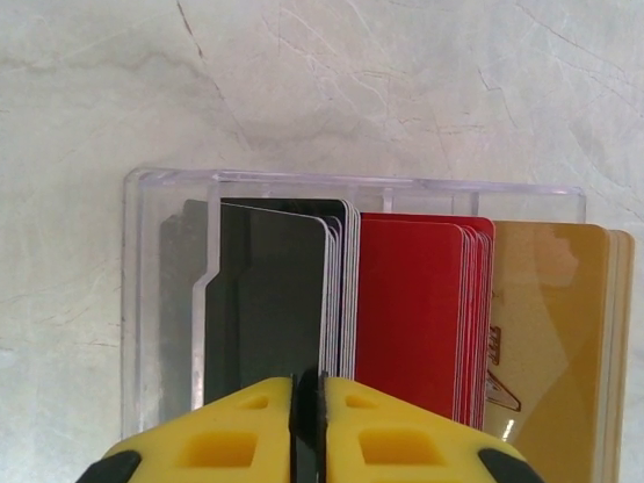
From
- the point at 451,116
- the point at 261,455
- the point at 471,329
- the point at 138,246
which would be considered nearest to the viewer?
the point at 261,455

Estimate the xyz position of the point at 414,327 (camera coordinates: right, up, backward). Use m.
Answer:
(0.023, -0.022, -0.116)

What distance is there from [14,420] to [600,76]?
27.5 cm

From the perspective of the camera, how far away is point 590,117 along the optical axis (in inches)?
8.70

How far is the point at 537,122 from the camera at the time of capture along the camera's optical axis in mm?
206

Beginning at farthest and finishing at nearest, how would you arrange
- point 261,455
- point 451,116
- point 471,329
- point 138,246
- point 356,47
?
1. point 451,116
2. point 356,47
3. point 138,246
4. point 471,329
5. point 261,455

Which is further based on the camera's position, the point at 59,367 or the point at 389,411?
the point at 59,367

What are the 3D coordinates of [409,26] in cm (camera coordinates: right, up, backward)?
(3.3, 8.3, -17.4)

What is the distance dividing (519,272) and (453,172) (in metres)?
0.076

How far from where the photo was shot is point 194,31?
0.463 feet

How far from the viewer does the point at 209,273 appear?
0.132 m

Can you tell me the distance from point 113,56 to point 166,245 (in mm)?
59

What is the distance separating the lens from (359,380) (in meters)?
0.122

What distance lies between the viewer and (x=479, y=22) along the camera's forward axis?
0.617 ft

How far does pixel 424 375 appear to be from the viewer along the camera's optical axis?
4.55 inches

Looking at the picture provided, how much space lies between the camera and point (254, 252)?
11.1 cm

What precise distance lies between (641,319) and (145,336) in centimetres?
25.0

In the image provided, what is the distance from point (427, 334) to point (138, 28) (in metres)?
0.122

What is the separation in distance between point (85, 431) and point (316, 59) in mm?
143

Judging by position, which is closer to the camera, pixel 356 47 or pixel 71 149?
pixel 71 149

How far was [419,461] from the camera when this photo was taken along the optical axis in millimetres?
71

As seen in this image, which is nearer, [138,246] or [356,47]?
[138,246]

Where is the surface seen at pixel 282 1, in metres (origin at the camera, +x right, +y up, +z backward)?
(-0.013, 0.082, -0.152)
